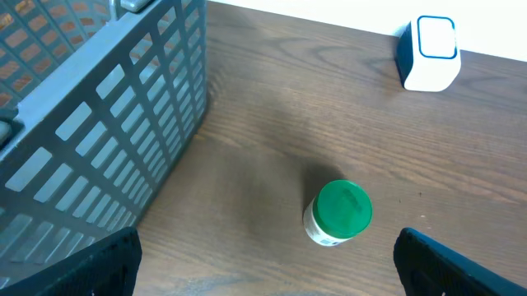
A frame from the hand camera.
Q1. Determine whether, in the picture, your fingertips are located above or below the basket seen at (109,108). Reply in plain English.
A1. The fingertips appear below the basket seen at (109,108) in the picture.

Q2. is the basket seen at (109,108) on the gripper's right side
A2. No.

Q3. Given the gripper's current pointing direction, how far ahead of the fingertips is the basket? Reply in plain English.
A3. Approx. 4.4 inches.

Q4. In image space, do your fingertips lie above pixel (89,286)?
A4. Yes.

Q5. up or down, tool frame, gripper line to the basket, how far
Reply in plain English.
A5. Jog 0.6 inches up.

